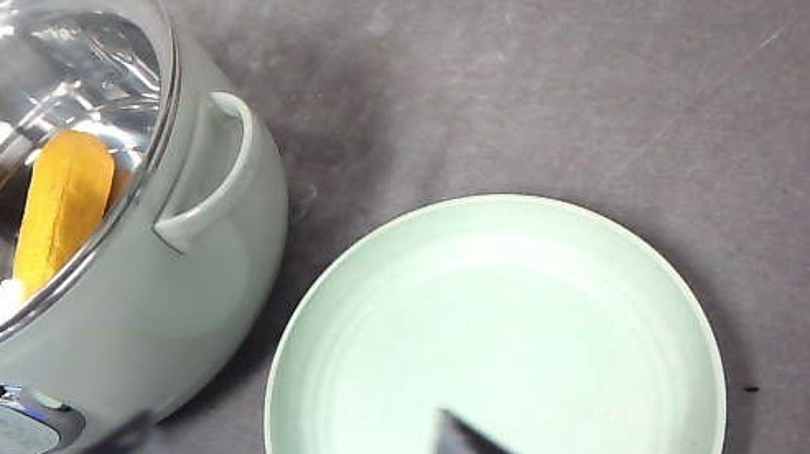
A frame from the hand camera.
Left/right offset of the pale green plate at pixel (521, 313) with respect to the end effector? Roughly is fine.

right: 4 inches

The pale green plate at pixel (521, 313) is how far from the camera? Roughly is fine.

14 inches

